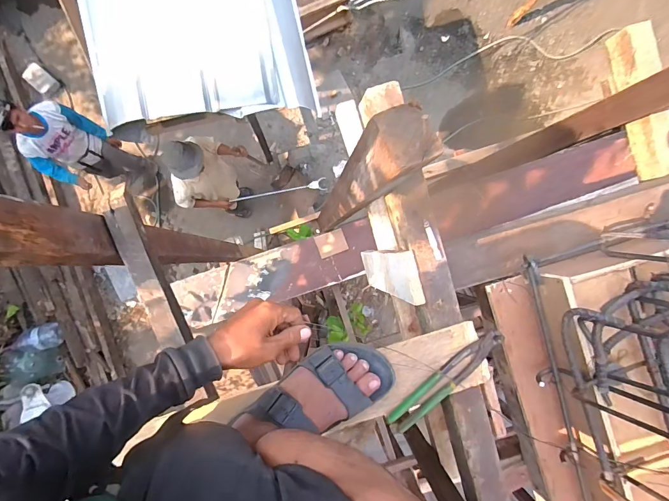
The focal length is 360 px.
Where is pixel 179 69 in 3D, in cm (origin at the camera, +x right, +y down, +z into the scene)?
(-66.2, -77.1, 151.1)

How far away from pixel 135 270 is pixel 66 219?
12.0 cm

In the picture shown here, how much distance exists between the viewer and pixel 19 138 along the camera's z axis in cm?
213.9

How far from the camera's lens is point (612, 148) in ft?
5.072

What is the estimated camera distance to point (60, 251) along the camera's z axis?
16.64 inches

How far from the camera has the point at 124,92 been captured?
1494mm

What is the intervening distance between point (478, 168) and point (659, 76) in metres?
0.739

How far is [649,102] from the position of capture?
0.761 m

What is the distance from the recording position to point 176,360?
1.114 feet

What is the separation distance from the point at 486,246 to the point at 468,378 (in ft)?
0.803

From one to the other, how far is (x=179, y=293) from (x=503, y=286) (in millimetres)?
1291

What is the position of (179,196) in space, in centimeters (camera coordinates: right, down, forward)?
(-99.6, -34.0, 223.0)

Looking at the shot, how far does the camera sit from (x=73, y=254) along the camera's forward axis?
44.9cm

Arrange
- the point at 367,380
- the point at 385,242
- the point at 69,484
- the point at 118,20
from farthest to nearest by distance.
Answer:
the point at 118,20
the point at 385,242
the point at 367,380
the point at 69,484

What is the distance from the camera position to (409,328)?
2.586 ft

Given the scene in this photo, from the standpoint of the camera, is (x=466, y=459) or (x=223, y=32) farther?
(x=223, y=32)

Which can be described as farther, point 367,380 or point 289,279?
point 289,279

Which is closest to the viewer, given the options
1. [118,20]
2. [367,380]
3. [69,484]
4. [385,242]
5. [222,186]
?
[69,484]

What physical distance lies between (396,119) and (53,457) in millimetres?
440

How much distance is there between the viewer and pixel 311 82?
6.204 feet

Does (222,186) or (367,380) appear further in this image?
(222,186)

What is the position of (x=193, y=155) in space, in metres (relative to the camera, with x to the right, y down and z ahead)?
(-0.820, -0.546, 2.031)

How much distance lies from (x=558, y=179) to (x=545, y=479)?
1.300 m
